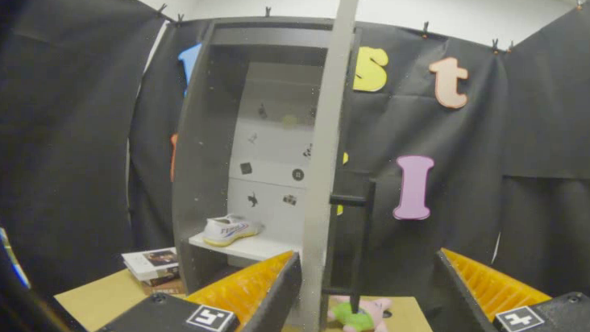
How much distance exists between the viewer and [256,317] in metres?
0.088

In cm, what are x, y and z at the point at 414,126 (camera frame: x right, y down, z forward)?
(46.3, -17.6, 92.9)

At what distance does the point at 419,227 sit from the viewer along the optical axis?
943 mm

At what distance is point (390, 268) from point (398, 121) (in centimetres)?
71.8

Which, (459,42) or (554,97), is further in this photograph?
(459,42)

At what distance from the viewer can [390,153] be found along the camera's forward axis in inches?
37.94

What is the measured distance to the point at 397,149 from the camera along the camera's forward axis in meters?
0.958

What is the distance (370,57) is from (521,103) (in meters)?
0.677

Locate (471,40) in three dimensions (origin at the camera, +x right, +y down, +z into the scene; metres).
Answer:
(0.809, -0.709, 0.897)

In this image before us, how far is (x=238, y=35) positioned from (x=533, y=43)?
105.5 centimetres

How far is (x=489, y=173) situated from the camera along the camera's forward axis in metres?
0.827

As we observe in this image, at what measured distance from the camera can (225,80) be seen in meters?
0.699

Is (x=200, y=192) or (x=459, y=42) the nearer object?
(x=200, y=192)

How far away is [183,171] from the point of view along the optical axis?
59.1 cm

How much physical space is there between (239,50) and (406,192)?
0.830 m

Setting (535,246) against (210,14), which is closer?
(535,246)

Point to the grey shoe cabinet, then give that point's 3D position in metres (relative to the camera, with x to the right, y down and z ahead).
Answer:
(203, 134), at (-0.247, -0.091, 0.655)

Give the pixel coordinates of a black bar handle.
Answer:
(364, 234)

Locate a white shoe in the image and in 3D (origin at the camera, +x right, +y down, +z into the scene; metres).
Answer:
(230, 229), at (-0.173, 0.182, 0.633)

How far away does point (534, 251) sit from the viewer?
1.917 feet
